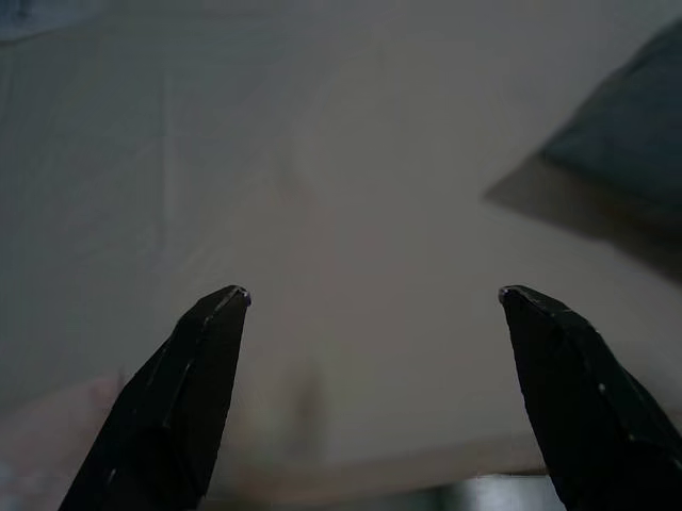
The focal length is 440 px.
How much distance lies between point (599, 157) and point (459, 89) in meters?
0.21

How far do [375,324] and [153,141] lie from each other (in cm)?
31.8

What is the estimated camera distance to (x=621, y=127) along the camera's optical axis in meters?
0.29

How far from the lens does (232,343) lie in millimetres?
99

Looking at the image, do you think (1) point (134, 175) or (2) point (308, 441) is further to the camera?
(1) point (134, 175)

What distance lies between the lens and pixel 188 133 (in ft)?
1.51

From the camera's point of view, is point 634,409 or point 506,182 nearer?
point 634,409

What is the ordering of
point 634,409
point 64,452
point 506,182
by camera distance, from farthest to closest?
point 506,182, point 64,452, point 634,409

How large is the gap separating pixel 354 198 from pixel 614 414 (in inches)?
12.91

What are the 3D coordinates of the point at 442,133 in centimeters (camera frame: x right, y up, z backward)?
(9.6, 11.6, -42.1)

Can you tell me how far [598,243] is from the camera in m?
0.34

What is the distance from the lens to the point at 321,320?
1.048 feet

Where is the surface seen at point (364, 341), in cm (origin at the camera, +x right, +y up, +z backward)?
(1.5, -6.2, -30.9)

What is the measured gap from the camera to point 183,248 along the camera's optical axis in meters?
0.37

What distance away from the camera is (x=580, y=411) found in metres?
0.07

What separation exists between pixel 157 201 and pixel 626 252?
40.2cm

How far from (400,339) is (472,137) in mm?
217

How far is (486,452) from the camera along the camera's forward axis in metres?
0.27

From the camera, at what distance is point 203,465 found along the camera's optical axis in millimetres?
78

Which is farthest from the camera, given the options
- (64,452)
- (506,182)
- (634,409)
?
(506,182)

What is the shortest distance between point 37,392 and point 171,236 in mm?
149

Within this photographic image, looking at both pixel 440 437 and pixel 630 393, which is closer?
pixel 630 393

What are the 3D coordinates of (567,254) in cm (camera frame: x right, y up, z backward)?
(17.5, -0.1, -34.0)
